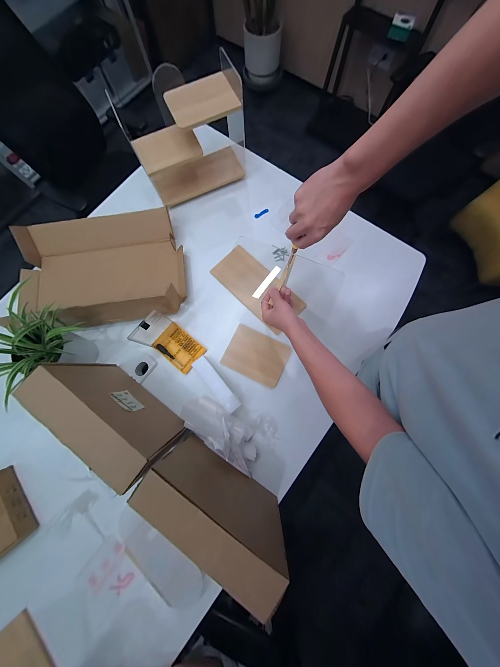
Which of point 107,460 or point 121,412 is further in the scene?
point 121,412

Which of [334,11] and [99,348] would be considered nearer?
[99,348]

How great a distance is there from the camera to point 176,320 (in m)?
0.750

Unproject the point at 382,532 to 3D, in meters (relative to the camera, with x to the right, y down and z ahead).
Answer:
(0.158, 0.238, 0.251)

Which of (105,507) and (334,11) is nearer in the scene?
(105,507)

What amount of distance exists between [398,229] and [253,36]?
176.0 centimetres

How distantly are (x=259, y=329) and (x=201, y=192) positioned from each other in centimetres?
59.5

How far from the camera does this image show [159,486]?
392 millimetres

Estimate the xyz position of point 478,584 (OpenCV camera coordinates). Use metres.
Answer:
(0.167, 0.183, 0.153)

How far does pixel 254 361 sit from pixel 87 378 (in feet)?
1.509

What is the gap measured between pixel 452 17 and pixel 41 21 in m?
2.321

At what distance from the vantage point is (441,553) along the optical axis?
0.183 meters

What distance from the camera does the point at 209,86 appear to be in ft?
2.022

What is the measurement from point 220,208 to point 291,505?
5.492 feet

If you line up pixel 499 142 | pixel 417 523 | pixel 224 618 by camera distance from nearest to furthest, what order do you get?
pixel 417 523 < pixel 224 618 < pixel 499 142

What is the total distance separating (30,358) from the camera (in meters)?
0.556

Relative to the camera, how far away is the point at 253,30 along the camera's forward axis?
1.473 metres

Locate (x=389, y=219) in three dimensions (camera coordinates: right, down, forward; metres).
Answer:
(1.150, -0.938, 1.735)

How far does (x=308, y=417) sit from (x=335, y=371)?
353 millimetres

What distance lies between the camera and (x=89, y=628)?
0.553 meters

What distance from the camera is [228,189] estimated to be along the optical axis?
2.725 feet

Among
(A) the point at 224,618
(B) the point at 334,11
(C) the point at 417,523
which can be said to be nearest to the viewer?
(C) the point at 417,523

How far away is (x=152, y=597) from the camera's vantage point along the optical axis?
629mm
